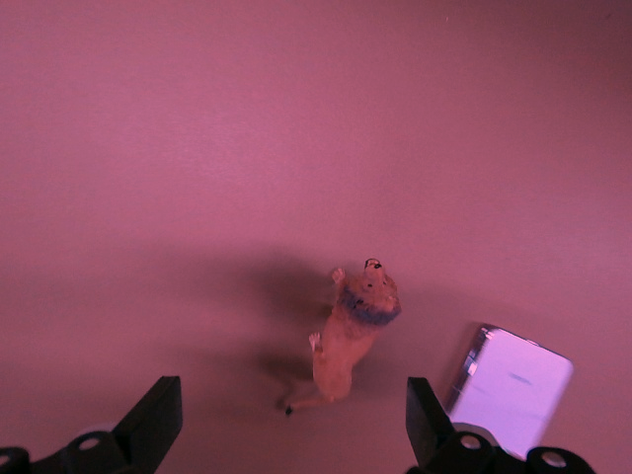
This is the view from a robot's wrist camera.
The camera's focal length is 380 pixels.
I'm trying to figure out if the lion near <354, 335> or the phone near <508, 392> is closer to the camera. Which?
the lion

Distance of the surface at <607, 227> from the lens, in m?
0.298 metres

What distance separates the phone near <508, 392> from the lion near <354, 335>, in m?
0.151 metres

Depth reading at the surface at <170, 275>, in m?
0.260 metres

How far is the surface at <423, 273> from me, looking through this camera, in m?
0.282 metres

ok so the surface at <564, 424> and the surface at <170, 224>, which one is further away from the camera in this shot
the surface at <564, 424>

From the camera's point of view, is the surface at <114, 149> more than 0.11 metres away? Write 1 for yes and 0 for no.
1

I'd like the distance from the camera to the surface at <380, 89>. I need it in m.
0.268 metres

